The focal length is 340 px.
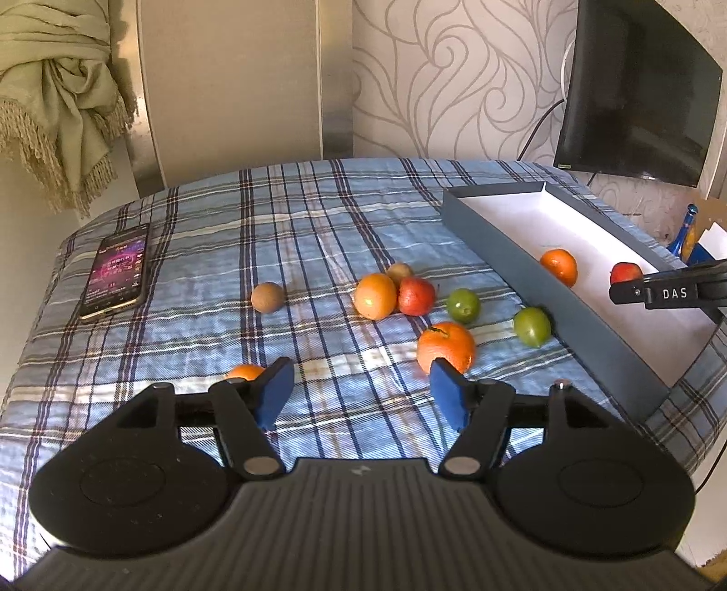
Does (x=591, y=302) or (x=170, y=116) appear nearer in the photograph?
(x=591, y=302)

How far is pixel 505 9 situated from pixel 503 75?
0.15 m

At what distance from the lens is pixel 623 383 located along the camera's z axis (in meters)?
0.17

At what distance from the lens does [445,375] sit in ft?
0.39

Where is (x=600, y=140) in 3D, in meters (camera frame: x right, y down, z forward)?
(0.565, -0.344, 0.605)

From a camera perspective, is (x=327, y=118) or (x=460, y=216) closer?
(x=460, y=216)

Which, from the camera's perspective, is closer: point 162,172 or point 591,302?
point 591,302

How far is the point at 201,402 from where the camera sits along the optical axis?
0.282 feet

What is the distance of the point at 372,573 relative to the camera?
0.116ft

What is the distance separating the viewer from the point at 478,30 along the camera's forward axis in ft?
1.61

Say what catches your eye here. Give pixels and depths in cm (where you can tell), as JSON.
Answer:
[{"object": "small orange", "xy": [244, 372]}, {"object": "green fruit", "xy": [462, 306], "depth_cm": 24.6}, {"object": "phone", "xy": [117, 271], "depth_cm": 29.4}, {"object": "plaid cloth", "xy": [318, 218], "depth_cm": 38.4}, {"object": "large orange", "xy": [446, 347], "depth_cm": 20.5}, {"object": "brown fruit", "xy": [399, 272], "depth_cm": 27.6}]

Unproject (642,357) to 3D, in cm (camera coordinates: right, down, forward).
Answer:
(23.7, 6.0, 21.1)

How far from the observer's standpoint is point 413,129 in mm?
608

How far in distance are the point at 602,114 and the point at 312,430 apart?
0.84 meters

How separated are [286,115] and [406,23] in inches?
10.89

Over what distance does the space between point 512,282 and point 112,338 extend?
0.36 meters

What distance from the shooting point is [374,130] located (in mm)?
594

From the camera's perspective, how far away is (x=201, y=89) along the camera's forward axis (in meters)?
0.43
